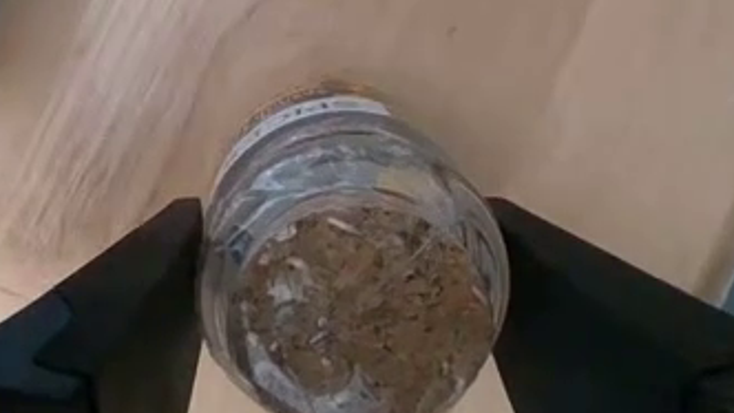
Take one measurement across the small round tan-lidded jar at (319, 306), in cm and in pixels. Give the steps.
Physical span ≈ 3.9 cm
Endpoints: (249, 394), (441, 155)
Apparent span = sqrt((441 - 249)^2 + (394 - 155)^2) = 307 px
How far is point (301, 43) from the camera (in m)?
0.15
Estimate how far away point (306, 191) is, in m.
0.09
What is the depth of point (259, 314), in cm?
8.2
